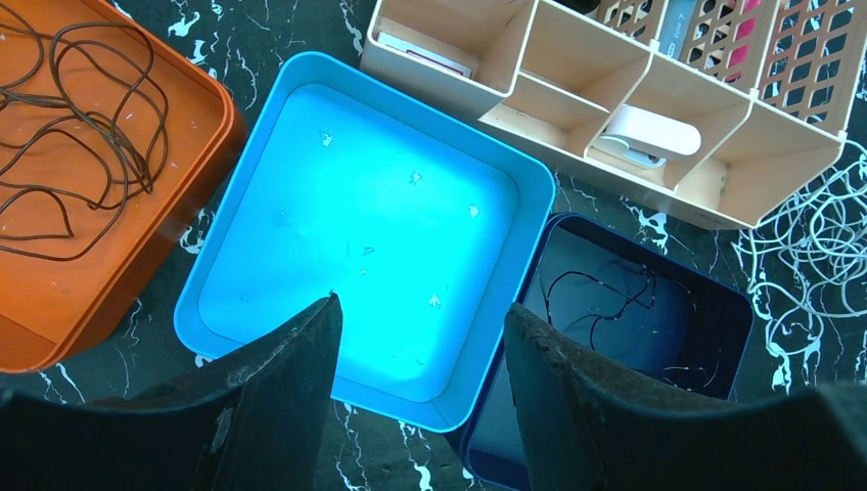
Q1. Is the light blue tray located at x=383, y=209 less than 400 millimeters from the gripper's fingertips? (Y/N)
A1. Y

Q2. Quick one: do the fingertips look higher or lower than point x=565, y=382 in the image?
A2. higher

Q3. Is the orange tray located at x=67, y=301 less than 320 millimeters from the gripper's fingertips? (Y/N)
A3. Y

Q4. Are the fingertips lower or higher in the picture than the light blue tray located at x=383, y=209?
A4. lower

